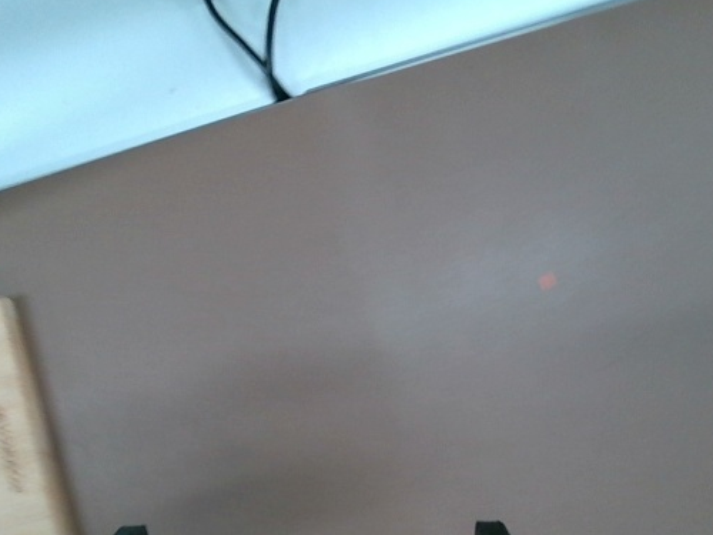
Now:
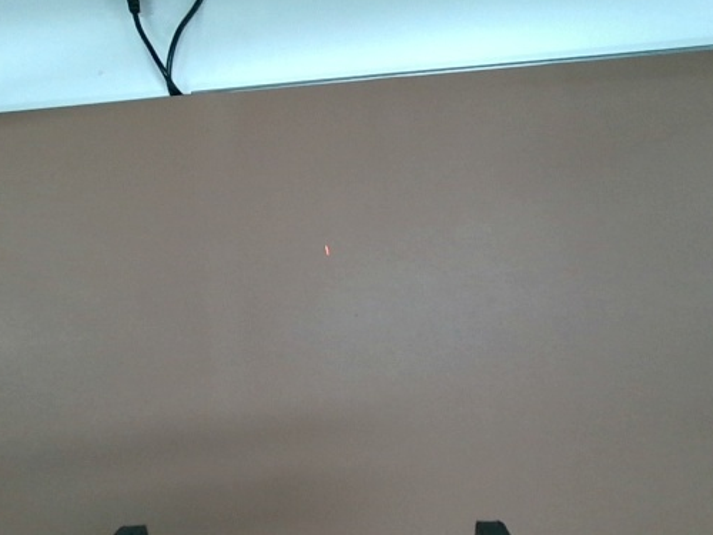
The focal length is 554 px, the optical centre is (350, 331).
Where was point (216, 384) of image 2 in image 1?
[425, 499]
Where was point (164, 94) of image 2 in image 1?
[265, 102]
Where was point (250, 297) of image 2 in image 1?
[449, 367]
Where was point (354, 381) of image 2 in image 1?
[622, 460]
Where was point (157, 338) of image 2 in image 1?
[329, 449]
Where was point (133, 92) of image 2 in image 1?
[221, 107]
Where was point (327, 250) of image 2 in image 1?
[546, 279]
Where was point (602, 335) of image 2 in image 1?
out of view
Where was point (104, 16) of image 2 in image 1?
[162, 10]
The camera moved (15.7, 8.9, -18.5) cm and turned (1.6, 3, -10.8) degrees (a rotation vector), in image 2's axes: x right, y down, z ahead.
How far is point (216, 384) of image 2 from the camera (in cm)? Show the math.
Same point in image 1: (425, 499)
Lens distortion: small
Corrected for the turn = (425, 499) rotated by (-1.6, -3, 10.8) degrees = (362, 524)
Parallax in x = 362 - 216 = 146 px
Pixels from centre = 362 - 350 = 12 px
Depth = (focal length * move right - pixels from centre * move ahead) / parallax = (554 * 15.7 - 12 * (-18.5)) / 146 = (8697.8 - (-222)) / 146 = 8919.8 / 146 = 61.1 cm
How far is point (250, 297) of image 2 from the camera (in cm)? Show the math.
Same point in image 1: (449, 367)
Lens distortion: small
Corrected for the turn = (449, 367) rotated by (-1.6, -3, 10.8) degrees = (410, 397)
Parallax in x = 410 - 250 = 160 px
Pixels from centre = 410 - 350 = 60 px
Depth = (focal length * move right - pixels from centre * move ahead) / parallax = (554 * 15.7 - 60 * (-18.5)) / 160 = (8697.8 - (-1110)) / 160 = 9807.8 / 160 = 61.3 cm
